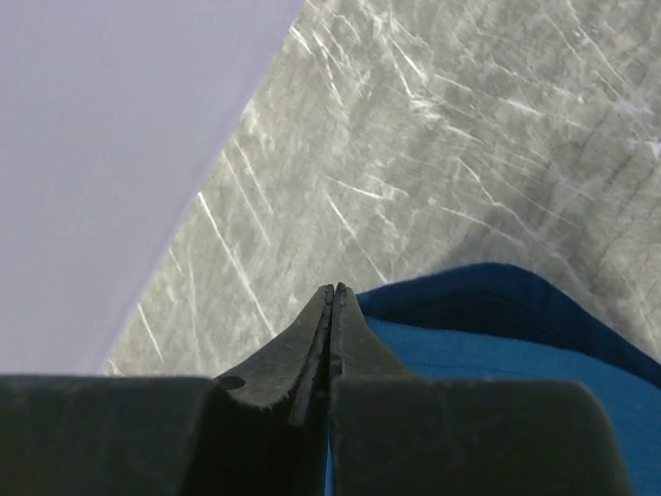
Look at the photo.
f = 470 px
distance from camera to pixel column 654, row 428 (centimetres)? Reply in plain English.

The depth of pixel column 654, row 428 is 24.5 cm.

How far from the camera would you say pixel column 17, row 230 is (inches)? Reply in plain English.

From the viewpoint of this photo, pixel column 17, row 230 is 12.9 in away.

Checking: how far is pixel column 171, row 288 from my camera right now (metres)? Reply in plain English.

In camera coordinates, pixel column 171, row 288 has a depth of 0.455 m.

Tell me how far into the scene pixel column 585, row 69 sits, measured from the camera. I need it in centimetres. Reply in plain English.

The camera is separated from pixel column 585, row 69 by 24.6 cm.

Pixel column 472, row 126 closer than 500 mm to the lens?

yes

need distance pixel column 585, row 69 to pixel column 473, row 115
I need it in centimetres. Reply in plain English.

The distance separating pixel column 585, row 69 and pixel column 473, row 115 is roughly 6.5 cm.

